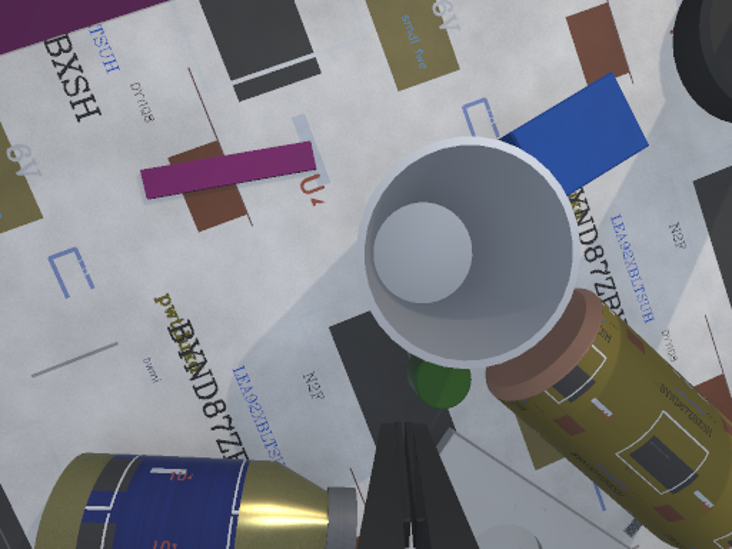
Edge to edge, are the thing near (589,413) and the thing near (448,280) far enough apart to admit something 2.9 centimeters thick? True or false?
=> False.
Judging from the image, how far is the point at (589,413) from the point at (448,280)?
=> 8.8 centimeters.
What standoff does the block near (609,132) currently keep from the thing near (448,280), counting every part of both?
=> 1.5 centimeters.
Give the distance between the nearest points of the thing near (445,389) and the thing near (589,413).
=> 0.7 centimeters.
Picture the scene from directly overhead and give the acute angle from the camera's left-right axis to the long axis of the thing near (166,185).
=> 11 deg.
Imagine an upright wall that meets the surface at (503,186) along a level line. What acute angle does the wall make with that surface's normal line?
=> 80 deg.
